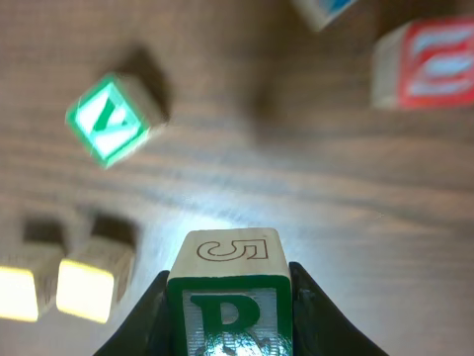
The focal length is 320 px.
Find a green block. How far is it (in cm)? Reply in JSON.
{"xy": [116, 119], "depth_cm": 14.2}
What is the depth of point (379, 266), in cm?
17.5
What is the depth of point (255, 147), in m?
0.167
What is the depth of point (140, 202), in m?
0.184
